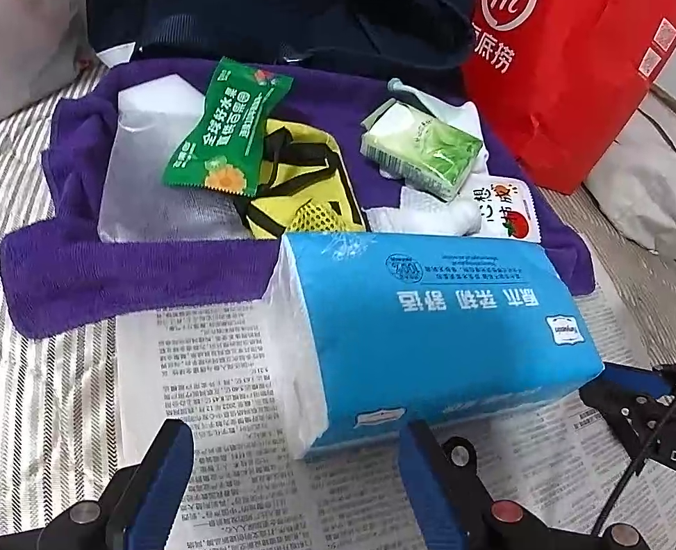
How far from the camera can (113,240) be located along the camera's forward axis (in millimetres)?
182

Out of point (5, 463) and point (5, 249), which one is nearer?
point (5, 463)

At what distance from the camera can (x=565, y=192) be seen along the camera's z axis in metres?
0.42

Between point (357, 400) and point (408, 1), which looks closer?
point (357, 400)

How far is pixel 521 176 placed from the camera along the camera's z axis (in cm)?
33.0

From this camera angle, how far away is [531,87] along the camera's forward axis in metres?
0.34

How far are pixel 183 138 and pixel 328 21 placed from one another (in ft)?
0.78

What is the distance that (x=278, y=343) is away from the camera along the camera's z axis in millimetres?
195

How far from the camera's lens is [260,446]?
17.5 cm

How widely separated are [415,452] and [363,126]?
242 mm

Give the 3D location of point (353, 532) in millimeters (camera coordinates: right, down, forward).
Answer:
(9, 110, 159)

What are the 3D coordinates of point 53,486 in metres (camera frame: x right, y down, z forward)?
(-0.119, 0.087, 0.134)

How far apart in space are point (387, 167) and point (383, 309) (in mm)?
162

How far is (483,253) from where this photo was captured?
204mm

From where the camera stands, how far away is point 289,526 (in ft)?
0.51

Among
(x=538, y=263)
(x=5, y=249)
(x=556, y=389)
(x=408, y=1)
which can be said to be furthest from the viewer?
(x=408, y=1)

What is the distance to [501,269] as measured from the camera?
0.20 m

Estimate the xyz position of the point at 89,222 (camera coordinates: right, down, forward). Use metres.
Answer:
(-0.119, -0.028, 0.180)

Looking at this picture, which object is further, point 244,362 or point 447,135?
point 447,135

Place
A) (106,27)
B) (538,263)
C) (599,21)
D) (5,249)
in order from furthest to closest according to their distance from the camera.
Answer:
1. (106,27)
2. (599,21)
3. (538,263)
4. (5,249)

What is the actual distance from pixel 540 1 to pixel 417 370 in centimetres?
36.8

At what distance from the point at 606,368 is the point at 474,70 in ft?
1.07

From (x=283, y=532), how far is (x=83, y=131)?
0.828 feet
